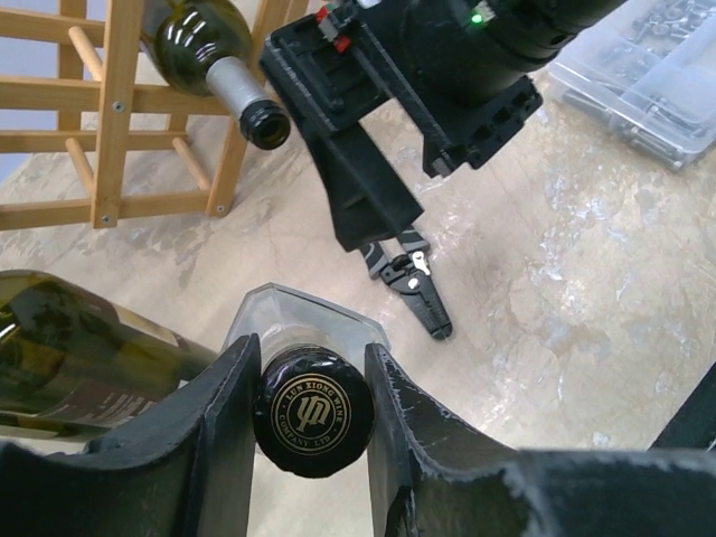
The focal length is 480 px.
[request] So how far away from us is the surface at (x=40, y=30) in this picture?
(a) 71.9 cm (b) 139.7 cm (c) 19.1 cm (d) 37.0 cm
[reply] d
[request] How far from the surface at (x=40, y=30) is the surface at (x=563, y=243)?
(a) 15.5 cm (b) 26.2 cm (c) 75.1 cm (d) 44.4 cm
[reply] d
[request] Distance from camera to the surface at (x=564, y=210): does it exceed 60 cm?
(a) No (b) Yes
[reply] a
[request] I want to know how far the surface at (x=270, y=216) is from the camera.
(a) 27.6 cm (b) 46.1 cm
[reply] b
